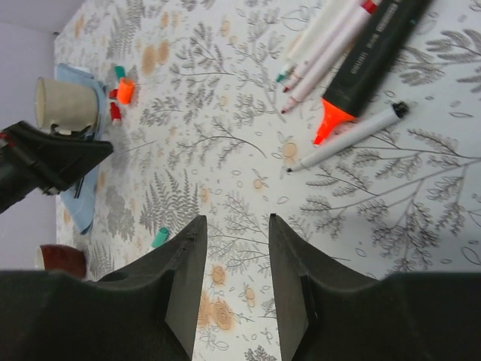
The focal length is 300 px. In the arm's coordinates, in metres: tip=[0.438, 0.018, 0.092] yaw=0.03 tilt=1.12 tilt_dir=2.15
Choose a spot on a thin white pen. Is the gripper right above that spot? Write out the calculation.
Thin white pen: at (359, 18)
Where the gripper would land: (323, 212)
Error right in the image ≈ 0.033 m
Error up in the image ≈ 0.117 m
Image right, in the arm's axes = (cos(yaw), sin(yaw)) = (cos(0.03), sin(0.03)) = (1.000, 0.030)
Image up, in the arm's axes = (-sin(yaw), cos(yaw)) = (-0.030, 1.000)
Move = error right × image right + error up × image up = 0.033 × (1.000, 0.030) + 0.117 × (-0.030, 1.000) = (0.029, 0.118) m
Target = tip + move = (0.438, 0.018) + (0.029, 0.118) = (0.467, 0.136) m
Length of the move = √(0.029² + 0.118²) = 0.122 m
Lined up (within 0.02 m)? 0.122 ≥ 0.02, so no
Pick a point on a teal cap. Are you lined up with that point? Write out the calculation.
Teal cap: at (162, 235)
Where the gripper would land: (323, 212)
Error right in the image ≈ -0.217 m
Error up in the image ≈ -0.041 m
Image right, in the arm's axes = (cos(yaw), sin(yaw)) = (cos(0.03), sin(0.03)) = (1.000, 0.030)
Image up, in the arm's axes = (-sin(yaw), cos(yaw)) = (-0.030, 1.000)
Move = error right × image right + error up × image up = -0.217 × (1.000, 0.030) + (-0.041) × (-0.030, 1.000) = (-0.216, -0.048) m
Target = tip + move = (0.438, 0.018) + (-0.216, -0.048) = (0.222, -0.030) m
Length of the move = √((-0.216)² + (-0.048)²) = 0.221 m
Lined up (within 0.02 m)? 0.221 ≥ 0.02, so no
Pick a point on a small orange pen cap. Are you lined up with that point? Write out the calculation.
Small orange pen cap: at (334, 116)
Where the gripper would land: (323, 212)
Error right in the image ≈ 0.018 m
Error up in the image ≈ 0.060 m
Image right, in the arm's axes = (cos(yaw), sin(yaw)) = (cos(0.03), sin(0.03)) = (1.000, 0.030)
Image up, in the arm's axes = (-sin(yaw), cos(yaw)) = (-0.030, 1.000)
Move = error right × image right + error up × image up = 0.018 × (1.000, 0.030) + 0.060 × (-0.030, 1.000) = (0.016, 0.061) m
Target = tip + move = (0.438, 0.018) + (0.016, 0.061) = (0.454, 0.079) m
Length of the move = √(0.016² + 0.061²) = 0.063 m
Lined up (within 0.02 m)? 0.063 ≥ 0.02, so no
